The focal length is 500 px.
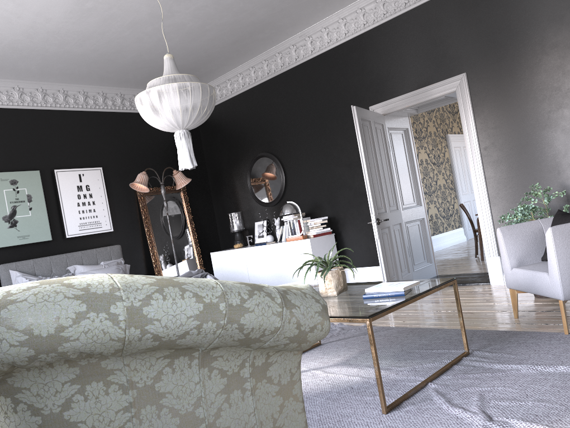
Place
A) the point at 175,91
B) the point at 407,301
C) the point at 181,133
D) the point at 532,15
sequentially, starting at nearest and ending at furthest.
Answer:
the point at 407,301 < the point at 175,91 < the point at 181,133 < the point at 532,15

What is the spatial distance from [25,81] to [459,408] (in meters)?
7.33

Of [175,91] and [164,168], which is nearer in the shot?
[175,91]

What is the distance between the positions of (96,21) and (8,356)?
5.66 meters

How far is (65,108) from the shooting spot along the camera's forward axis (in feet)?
25.5

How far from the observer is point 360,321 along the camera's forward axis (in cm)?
282

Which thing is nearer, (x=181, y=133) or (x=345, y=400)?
(x=345, y=400)

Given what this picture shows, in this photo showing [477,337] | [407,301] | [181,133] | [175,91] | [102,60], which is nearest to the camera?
[407,301]

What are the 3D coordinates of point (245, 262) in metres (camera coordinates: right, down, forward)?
(-0.65, 0.79, 8.08)

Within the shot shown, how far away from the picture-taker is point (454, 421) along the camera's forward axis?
8.34 feet

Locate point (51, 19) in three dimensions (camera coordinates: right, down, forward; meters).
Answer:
(-2.66, -2.20, 5.67)

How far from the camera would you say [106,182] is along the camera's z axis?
8.12m

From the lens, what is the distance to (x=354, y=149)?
23.3ft

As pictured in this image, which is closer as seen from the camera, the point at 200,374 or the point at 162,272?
the point at 200,374

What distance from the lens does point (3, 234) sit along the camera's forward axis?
22.7 feet

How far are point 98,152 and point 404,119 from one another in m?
4.87

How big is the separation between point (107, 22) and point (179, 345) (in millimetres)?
5620

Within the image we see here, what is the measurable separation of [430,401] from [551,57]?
13.5 ft

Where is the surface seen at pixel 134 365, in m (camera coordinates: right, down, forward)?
(-0.43, 0.43, 1.40)

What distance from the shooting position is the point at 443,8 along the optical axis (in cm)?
598

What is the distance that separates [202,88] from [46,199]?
405 cm

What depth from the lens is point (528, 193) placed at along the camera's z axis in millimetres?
5012

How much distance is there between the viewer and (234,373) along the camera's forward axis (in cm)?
163
